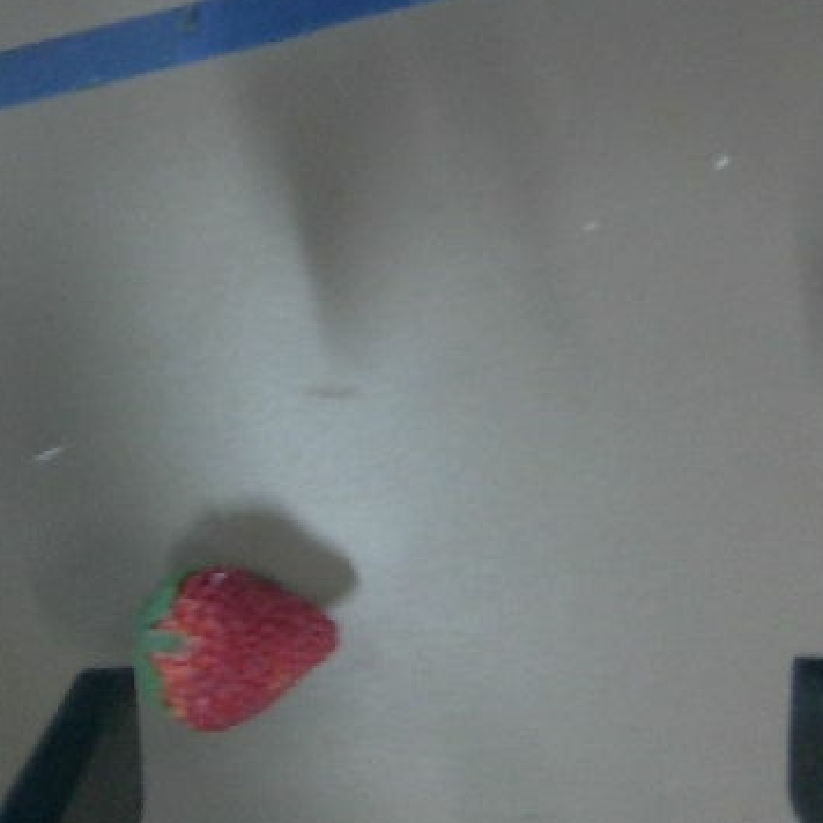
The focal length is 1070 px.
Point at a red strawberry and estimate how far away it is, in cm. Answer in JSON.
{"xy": [230, 636], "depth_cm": 19.9}
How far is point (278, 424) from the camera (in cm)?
20.6
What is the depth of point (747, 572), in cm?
20.8
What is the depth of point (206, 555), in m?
0.215
